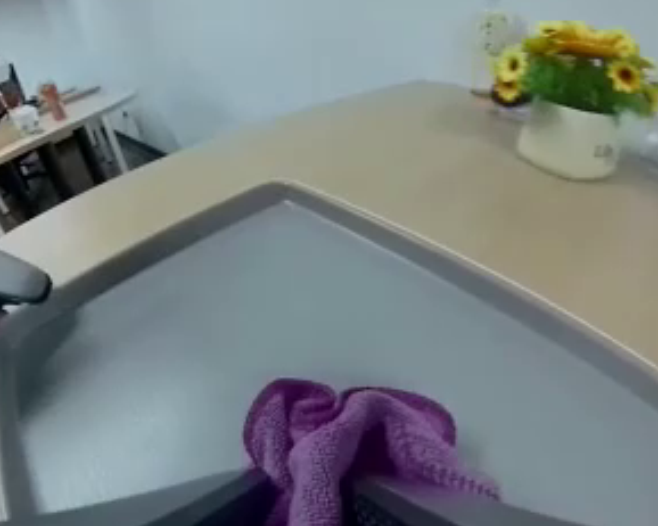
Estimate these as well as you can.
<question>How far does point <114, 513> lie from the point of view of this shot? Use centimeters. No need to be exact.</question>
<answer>6 cm</answer>
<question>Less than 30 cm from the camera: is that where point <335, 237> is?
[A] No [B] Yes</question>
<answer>B</answer>
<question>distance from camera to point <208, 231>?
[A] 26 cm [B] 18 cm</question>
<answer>A</answer>
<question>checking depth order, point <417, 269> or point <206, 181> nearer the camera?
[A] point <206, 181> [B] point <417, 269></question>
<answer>B</answer>
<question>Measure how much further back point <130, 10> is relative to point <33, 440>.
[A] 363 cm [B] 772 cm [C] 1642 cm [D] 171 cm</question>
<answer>D</answer>
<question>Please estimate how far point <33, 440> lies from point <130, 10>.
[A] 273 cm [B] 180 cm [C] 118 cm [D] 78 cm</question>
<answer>A</answer>
